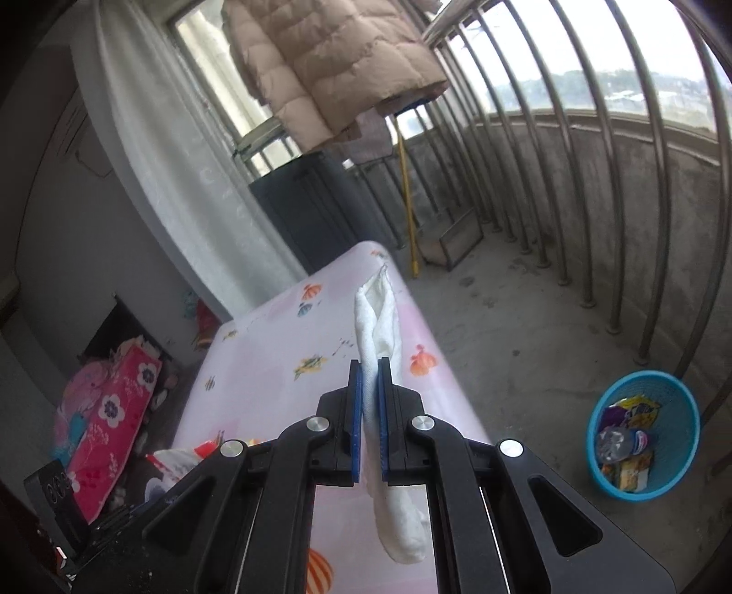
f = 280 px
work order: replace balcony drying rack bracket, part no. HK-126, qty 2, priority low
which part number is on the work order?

HK-126

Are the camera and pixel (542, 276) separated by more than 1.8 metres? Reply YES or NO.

NO.

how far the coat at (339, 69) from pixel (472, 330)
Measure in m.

0.907

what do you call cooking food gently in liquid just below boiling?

simmering

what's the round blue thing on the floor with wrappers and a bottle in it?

a trash basket

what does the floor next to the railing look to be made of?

it looks like bare grey concrete.

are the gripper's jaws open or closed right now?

nearly closed, pinching something white

